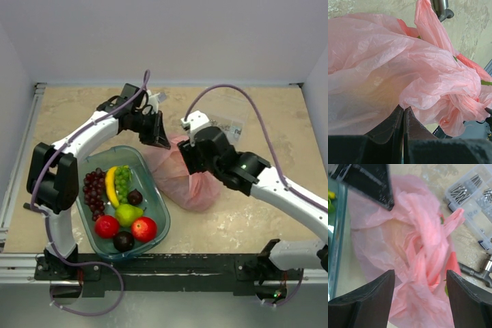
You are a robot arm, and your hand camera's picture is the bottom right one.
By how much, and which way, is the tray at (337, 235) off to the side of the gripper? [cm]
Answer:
14.1 to the left
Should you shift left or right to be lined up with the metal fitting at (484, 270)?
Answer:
right
